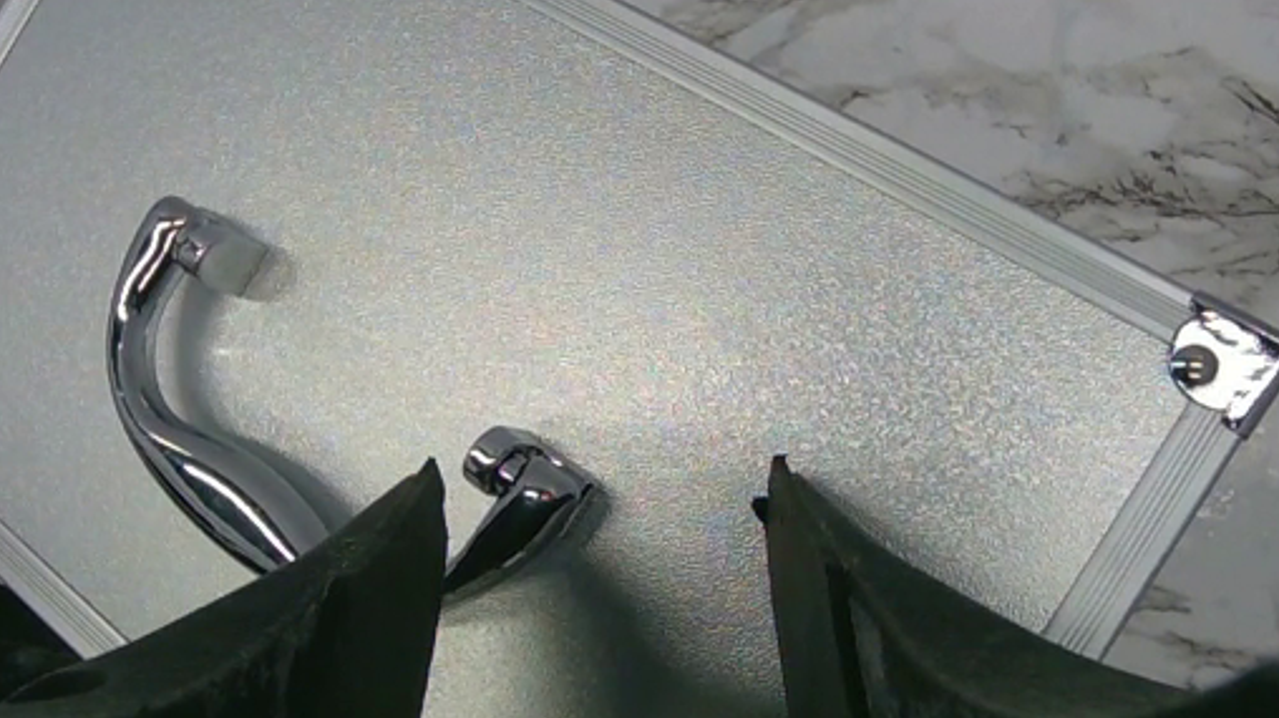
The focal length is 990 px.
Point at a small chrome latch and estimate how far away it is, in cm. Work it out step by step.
Position in the image: (1232, 359)
Edges: (1204, 406), (1251, 317)
Apparent span = √((1251 − 1204)² + (406 − 317)²) = 101 px
True span ≈ 1.4 cm
Depth = focal length × true span / apparent span = 990 × 1.4 / 101 = 13.7 cm
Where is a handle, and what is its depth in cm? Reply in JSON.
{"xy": [225, 490], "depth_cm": 16.9}
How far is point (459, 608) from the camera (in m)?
0.16
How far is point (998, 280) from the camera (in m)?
0.15
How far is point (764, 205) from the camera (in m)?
0.16
